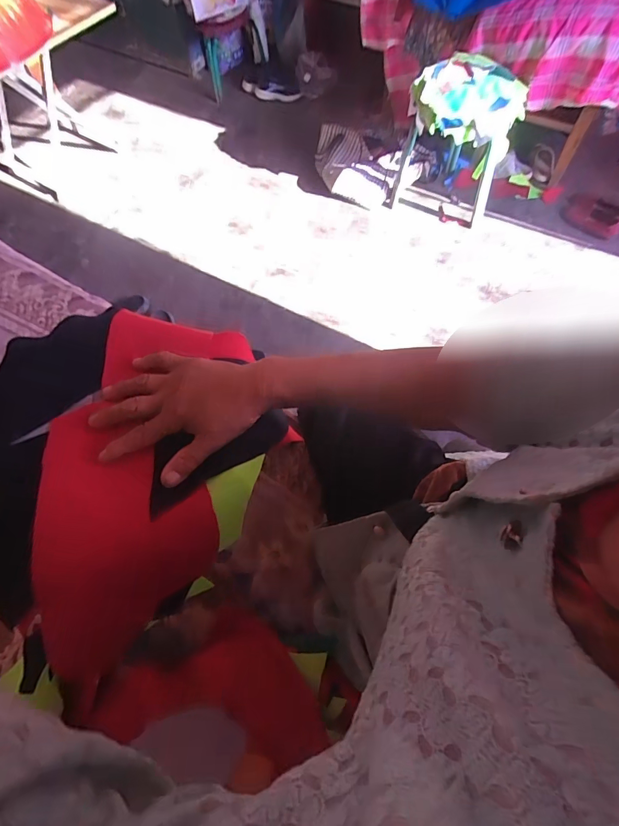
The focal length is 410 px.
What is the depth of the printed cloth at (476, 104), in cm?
134.7
